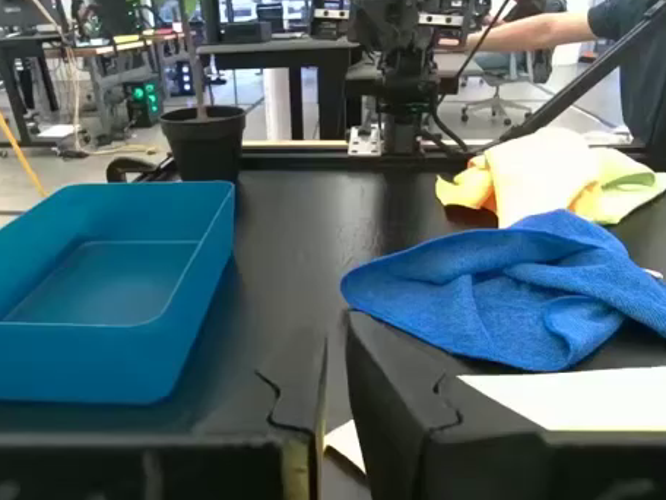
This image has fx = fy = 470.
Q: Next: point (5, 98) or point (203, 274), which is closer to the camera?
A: Looks like point (203, 274).
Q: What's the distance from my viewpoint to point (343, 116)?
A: 53.3 inches from the camera.
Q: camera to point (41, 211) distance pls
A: Looks like 17.3 inches.
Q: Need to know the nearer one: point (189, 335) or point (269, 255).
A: Point (189, 335), it seems.
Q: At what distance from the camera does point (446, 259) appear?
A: 16.1 inches from the camera.
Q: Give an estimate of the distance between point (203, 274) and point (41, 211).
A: Around 8.0 inches.
